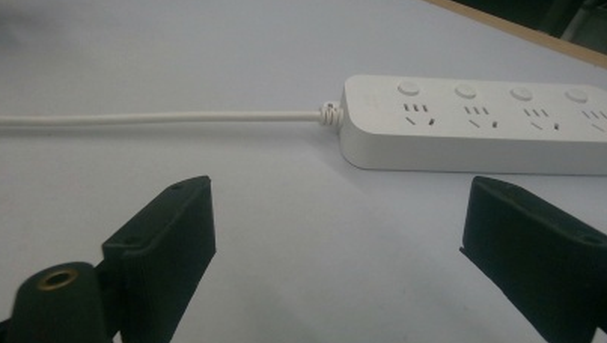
From where this photo was taken, how far away is pixel [568, 301]?
1: 17.2cm
2: 6.8cm
3: 27.5cm
4: 10.8cm
Answer: 2
How much deeper does pixel [452, 197] sit in the image than pixel [140, 261]?
1: 97.8cm
2: 14.4cm
3: 27.3cm
4: 51.7cm
Answer: 2
Give the 3D distance separating pixel [416, 244] and pixel [568, 301].
1: 18.7cm
2: 11.4cm
Answer: 2
What distance separates pixel [279, 250] from the camera?
1: 17.2cm
2: 25.8cm
Answer: 1
